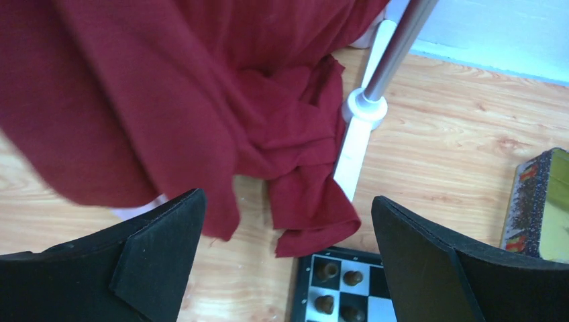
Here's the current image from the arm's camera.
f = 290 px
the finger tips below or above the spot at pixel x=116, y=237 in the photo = Above.
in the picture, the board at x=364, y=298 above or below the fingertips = Below.
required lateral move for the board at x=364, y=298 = Right.
